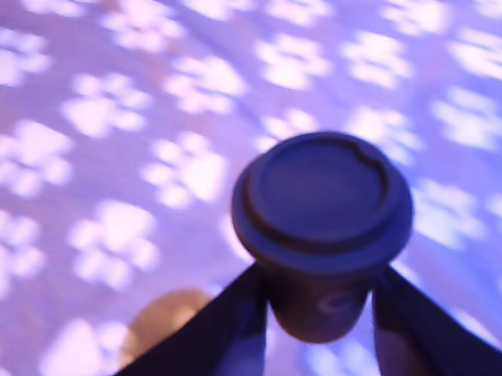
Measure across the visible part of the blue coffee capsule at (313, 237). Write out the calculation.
Real span ≈ 3.1 cm
Opposite edges: (259, 263), (410, 193)
Span in pixels = √((410 - 259)² + (263 - 193)²) = 166 px
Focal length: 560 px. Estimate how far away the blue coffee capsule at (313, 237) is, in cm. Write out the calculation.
Depth = focal length · real span / span in pixels = 560 · 3.1 / 166 = 10.5 cm
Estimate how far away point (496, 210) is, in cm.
23.9
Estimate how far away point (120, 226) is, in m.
0.214
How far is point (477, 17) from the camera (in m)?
0.292
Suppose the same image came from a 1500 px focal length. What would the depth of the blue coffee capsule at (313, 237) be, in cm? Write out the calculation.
Depth = focal length · real span / span in pixels = 1500 · 3.1 / 166 = 28.0 cm
